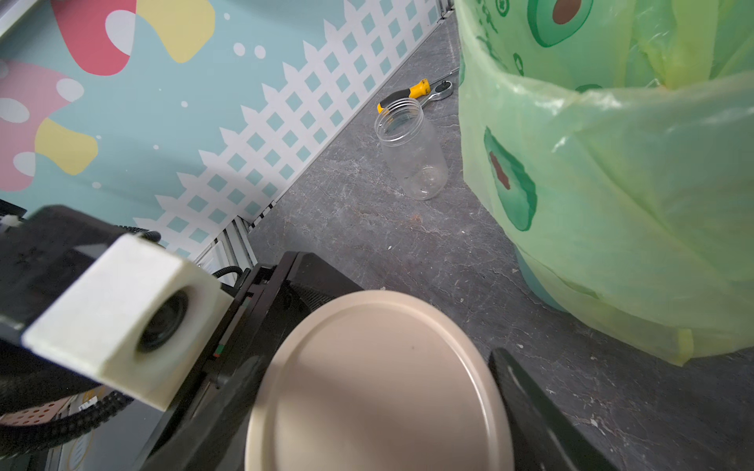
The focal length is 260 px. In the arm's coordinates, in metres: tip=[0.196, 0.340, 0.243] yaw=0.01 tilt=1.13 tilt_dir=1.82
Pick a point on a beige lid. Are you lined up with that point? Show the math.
Beige lid: at (378, 391)
Where the gripper would land, going straight down: (372, 378)
Error right in the picture ≈ 0.009 m
Error up in the picture ≈ -0.005 m
Picture right, in the arm's axes = (cos(yaw), sin(yaw)) = (cos(0.01), sin(0.01)) = (1.000, 0.010)
Picture up, in the arm's axes = (-sin(yaw), cos(yaw)) = (-0.010, 1.000)
Move = error right × picture right + error up × picture up = 0.009 × (1.000, 0.010) + (-0.005) × (-0.010, 1.000) = (0.009, -0.005) m
Target = tip + move = (0.196, 0.340) + (0.009, -0.005) = (0.205, 0.335) m
Distance to move = √(0.009² + (-0.005)²) = 0.010 m
Lined up (within 0.02 m)? 0.010 < 0.02, so yes
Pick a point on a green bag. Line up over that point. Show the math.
Green bag: at (611, 177)
Where the gripper would land, going straight down: (372, 378)
Error right in the picture ≈ 0.088 m
Error up in the picture ≈ 0.048 m
Picture right, in the arm's axes = (cos(yaw), sin(yaw)) = (cos(0.01), sin(0.01)) = (1.000, 0.010)
Picture up, in the arm's axes = (-sin(yaw), cos(yaw)) = (-0.010, 1.000)
Move = error right × picture right + error up × picture up = 0.088 × (1.000, 0.010) + 0.048 × (-0.010, 1.000) = (0.088, 0.049) m
Target = tip + move = (0.196, 0.340) + (0.088, 0.049) = (0.284, 0.389) m
Distance to move = √(0.088² + 0.049²) = 0.101 m
Lined up already (within 0.02 m)? 0.101 ≥ 0.02, so no
